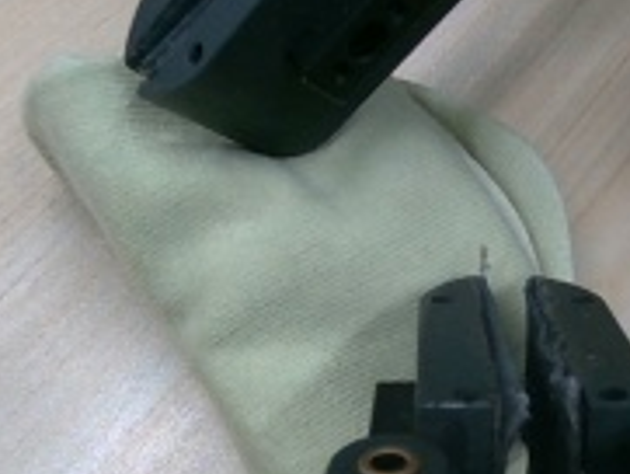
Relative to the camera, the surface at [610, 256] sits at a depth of 13.6 cm.
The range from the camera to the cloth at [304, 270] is 10.1 cm.
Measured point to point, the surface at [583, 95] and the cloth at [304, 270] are 8.5 cm apart.
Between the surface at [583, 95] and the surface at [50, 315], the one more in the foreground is the surface at [50, 315].
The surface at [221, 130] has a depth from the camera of 10.0 cm.
